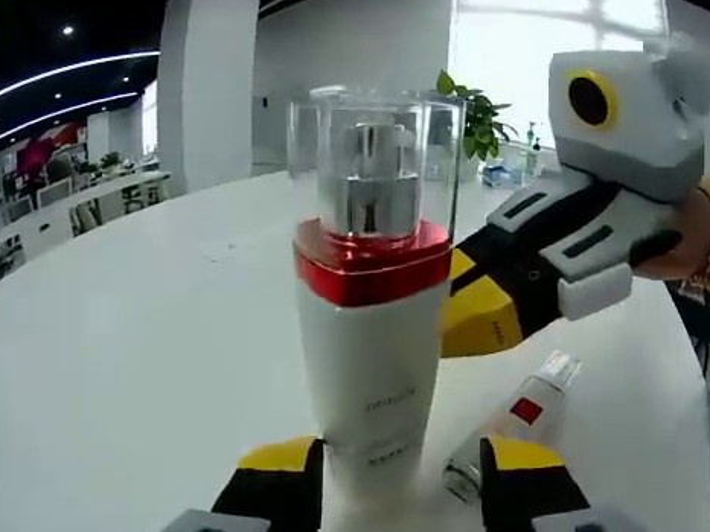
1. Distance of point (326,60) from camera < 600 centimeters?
Yep.
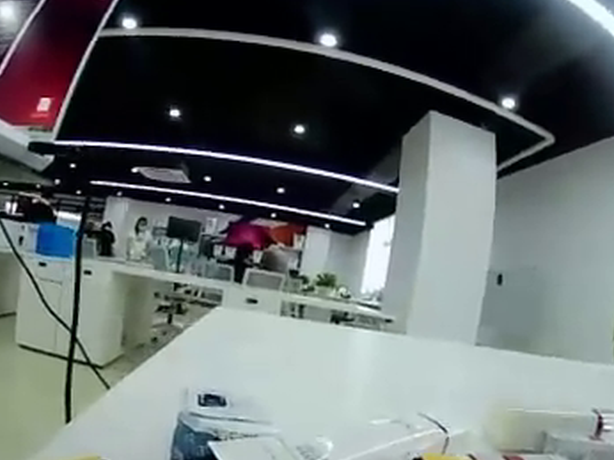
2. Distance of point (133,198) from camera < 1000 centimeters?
Yep.
